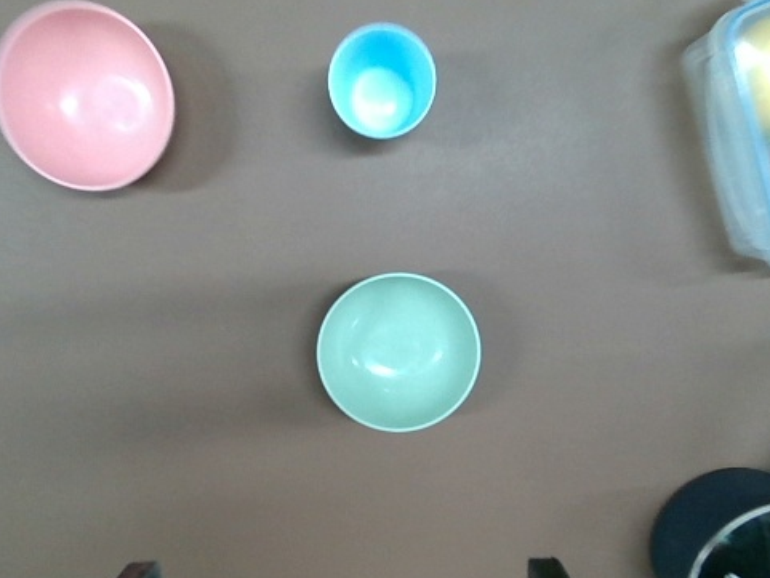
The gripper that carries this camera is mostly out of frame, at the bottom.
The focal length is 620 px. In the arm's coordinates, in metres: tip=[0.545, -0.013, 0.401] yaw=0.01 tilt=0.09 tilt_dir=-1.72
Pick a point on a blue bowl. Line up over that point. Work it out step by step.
Blue bowl: pixel (381, 76)
Spot straight below the gripper: (377, 321)
Offset right in the image ≈ 0.007 m
Offset up in the image ≈ 0.201 m
Image right, in the arm's axes = (cos(yaw), sin(yaw)) = (cos(0.01), sin(0.01)) = (1.000, 0.010)
Image up, in the arm's axes = (-sin(yaw), cos(yaw)) = (-0.010, 1.000)
Move = offset right × image right + offset up × image up = 0.007 × (1.000, 0.010) + 0.201 × (-0.010, 1.000) = (0.005, 0.201) m
Target = tip + move = (0.545, -0.013) + (0.005, 0.201) = (0.550, 0.188) m
Length of the move = √(0.005² + 0.201²) = 0.201 m
Lined up before moving (within 0.02 m)? 0.201 ≥ 0.02, so no
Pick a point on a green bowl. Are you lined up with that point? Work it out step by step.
Green bowl: pixel (401, 340)
Spot straight below the gripper: (377, 321)
Offset right in the image ≈ 0.020 m
Offset up in the image ≈ -0.017 m
Image right, in the arm's axes = (cos(yaw), sin(yaw)) = (cos(0.01), sin(0.01)) = (1.000, 0.010)
Image up, in the arm's axes = (-sin(yaw), cos(yaw)) = (-0.010, 1.000)
Move = offset right × image right + offset up × image up = 0.020 × (1.000, 0.010) + (-0.017) × (-0.010, 1.000) = (0.020, -0.017) m
Target = tip + move = (0.545, -0.013) + (0.020, -0.017) = (0.565, -0.030) m
Length of the move = √(0.020² + (-0.017)²) = 0.026 m
Lined up (within 0.02 m)? 0.026 ≥ 0.02, so no
